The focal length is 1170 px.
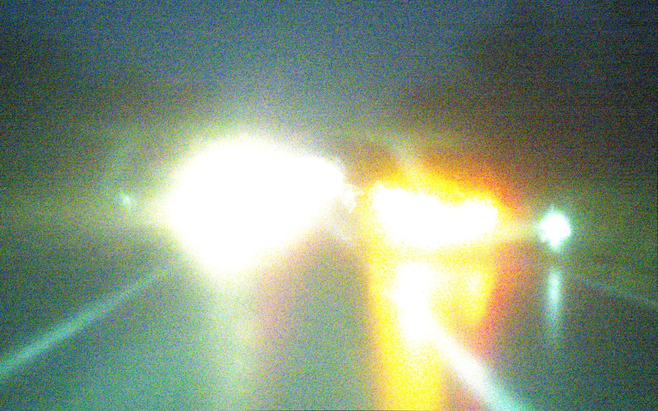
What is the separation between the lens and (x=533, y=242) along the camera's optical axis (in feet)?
88.5

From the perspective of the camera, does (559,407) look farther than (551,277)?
No

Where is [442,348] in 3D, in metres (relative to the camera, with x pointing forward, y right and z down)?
(11.02, 1.09, 1.37)

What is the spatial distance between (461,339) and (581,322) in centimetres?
1597

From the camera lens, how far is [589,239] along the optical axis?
26761 millimetres

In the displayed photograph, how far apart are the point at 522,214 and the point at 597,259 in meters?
2.97

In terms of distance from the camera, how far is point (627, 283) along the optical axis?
19.6 m

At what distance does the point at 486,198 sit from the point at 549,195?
2.66 m

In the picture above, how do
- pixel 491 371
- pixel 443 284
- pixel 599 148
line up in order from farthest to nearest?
pixel 599 148, pixel 443 284, pixel 491 371

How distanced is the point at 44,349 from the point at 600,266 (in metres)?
18.2

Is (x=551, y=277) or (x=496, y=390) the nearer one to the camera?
(x=496, y=390)

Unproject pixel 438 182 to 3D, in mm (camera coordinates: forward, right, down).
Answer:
(24934, 2377, -395)

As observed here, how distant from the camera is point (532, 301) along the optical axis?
88.4 feet

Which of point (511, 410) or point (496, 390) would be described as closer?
point (511, 410)

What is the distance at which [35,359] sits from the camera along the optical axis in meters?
10.3

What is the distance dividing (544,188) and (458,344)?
16.2 metres

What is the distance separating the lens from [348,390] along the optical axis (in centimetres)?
862

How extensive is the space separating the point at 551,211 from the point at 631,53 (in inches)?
521

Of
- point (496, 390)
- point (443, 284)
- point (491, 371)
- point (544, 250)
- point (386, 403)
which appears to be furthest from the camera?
point (544, 250)

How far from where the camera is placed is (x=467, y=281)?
24836mm

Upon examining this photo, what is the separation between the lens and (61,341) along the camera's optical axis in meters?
11.4

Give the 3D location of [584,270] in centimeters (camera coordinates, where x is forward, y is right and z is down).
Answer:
(2678, 587, 157)

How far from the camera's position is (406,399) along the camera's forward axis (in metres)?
8.42
